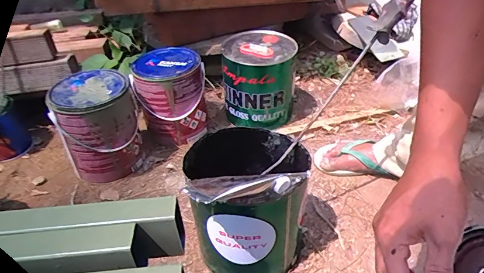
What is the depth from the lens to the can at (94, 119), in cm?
80.5
